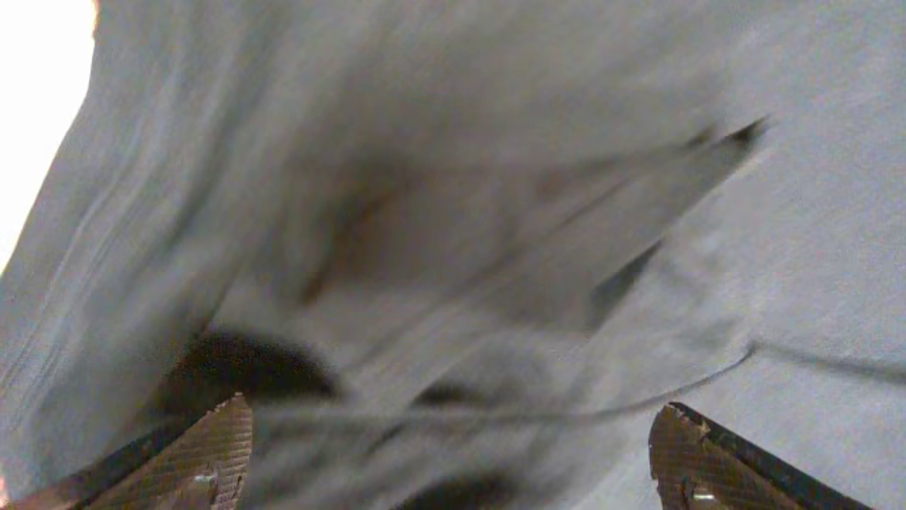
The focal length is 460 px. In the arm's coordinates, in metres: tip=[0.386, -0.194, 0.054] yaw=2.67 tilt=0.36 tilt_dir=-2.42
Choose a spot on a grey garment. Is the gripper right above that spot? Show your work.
Grey garment: pixel (272, 121)
Going straight down, the gripper lands at: (427, 334)
Gap right in the image ≈ -0.048 m
Gap up in the image ≈ 0.068 m
Image right, in the arm's axes = (cos(yaw), sin(yaw)) = (cos(2.67), sin(2.67)) = (-0.891, 0.454)
Image up, in the arm's axes = (-sin(yaw), cos(yaw)) = (-0.454, -0.891)
Move = gap right × image right + gap up × image up = -0.048 × (-0.891, 0.454) + 0.068 × (-0.454, -0.891) = (0.012, -0.082) m
Target = tip + move = (0.386, -0.194) + (0.012, -0.082) = (0.398, -0.276) m
Distance to move = √(0.012² + (-0.082)²) = 0.083 m
Lined up (within 0.02 m)? 0.083 ≥ 0.02, so no
